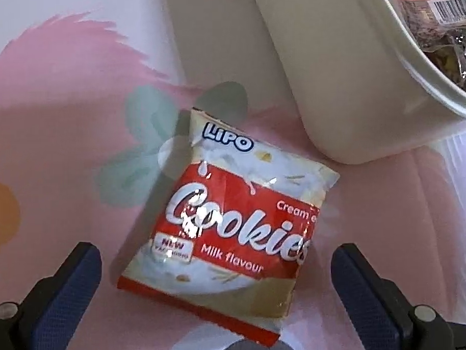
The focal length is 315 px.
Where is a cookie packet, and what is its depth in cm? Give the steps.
Location: (231, 224)
Opposite edges: (196, 306), (263, 142)
Apparent span = sqrt((263 - 196)^2 + (306 - 142)^2) = 177 px
Actual span ≈ 6.9 cm
Depth = focal length * actual span / apparent span = 315 * 6.9 / 177 = 12.3 cm
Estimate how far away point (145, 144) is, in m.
0.136
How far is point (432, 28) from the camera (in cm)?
12.4
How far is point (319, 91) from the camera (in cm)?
10.9
